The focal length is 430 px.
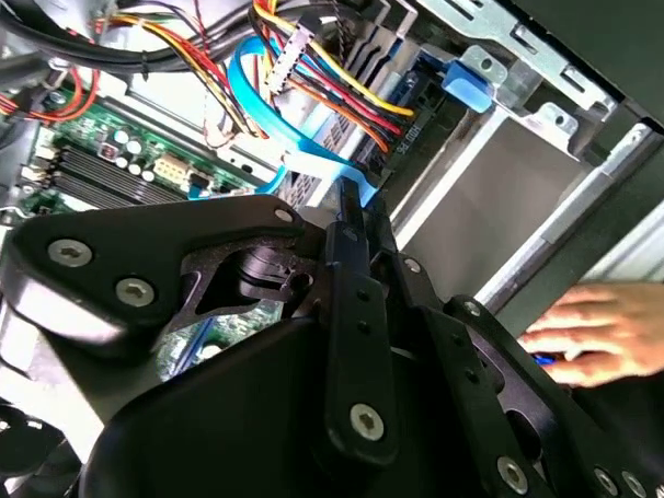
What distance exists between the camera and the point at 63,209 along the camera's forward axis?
31.2cm

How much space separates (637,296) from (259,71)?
0.38 metres

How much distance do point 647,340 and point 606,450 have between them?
0.36m

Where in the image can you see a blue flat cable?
(255, 103)

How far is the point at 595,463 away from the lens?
0.08 meters

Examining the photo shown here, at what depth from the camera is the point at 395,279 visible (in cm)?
12.1

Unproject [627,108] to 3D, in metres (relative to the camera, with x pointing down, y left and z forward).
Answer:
(-0.047, -0.099, 0.143)

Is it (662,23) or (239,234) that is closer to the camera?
(239,234)

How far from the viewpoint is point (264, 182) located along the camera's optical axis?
0.32 m

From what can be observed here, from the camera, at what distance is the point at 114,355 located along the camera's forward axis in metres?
0.07

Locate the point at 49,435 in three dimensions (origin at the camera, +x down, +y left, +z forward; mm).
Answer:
(138, 210, 319)

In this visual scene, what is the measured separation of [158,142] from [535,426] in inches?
10.88

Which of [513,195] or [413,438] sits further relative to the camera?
[513,195]

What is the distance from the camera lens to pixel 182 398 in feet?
0.21

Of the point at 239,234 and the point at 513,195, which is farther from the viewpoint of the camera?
the point at 513,195

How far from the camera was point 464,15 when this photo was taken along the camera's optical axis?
125mm

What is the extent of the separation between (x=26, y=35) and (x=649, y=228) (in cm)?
46.0

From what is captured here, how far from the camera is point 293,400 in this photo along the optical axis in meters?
0.07
